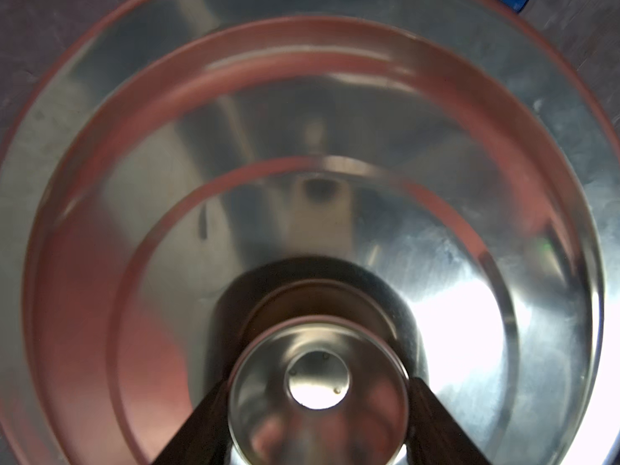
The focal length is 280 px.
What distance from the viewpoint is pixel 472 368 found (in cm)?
9.7

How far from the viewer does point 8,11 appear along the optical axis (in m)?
0.305

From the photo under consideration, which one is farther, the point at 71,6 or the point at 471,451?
the point at 71,6

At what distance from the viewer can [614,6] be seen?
11.95 inches

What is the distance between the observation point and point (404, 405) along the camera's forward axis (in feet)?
0.240

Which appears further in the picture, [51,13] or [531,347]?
[51,13]

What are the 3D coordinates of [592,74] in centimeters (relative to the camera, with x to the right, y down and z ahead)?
(31.8, -16.6, 30.8)

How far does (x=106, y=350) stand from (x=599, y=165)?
0.177 metres

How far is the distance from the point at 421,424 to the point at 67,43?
43.5 centimetres

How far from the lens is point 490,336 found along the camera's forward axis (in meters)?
0.098

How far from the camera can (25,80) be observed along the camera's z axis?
12.14 inches

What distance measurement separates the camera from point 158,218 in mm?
98

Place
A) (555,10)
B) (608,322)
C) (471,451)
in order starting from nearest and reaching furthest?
(471,451)
(608,322)
(555,10)

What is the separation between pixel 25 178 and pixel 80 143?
2.2 centimetres

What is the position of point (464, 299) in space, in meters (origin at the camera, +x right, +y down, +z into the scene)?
(0.055, 0.022, 0.098)

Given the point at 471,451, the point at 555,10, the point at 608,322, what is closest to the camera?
the point at 471,451

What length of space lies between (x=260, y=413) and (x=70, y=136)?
100 mm

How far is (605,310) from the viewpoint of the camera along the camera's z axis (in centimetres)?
9.5

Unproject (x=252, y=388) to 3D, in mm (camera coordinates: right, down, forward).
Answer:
(-16, 40, 78)

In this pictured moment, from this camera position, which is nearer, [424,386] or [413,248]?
[424,386]

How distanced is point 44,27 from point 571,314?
1.583ft

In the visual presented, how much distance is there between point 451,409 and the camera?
0.098m

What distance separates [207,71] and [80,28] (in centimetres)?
33.9
